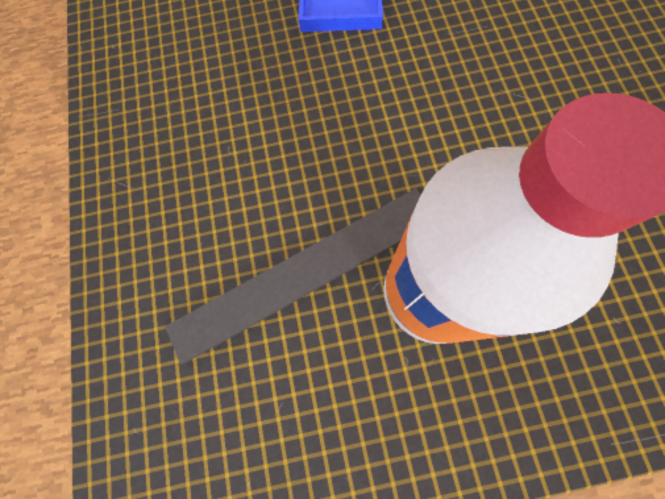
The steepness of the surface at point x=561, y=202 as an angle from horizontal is 90 degrees.
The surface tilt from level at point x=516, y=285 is 59 degrees.
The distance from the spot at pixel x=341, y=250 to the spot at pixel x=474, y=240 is 14.9 cm.
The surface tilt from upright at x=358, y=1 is 90 degrees.
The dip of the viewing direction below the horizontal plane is 74 degrees.
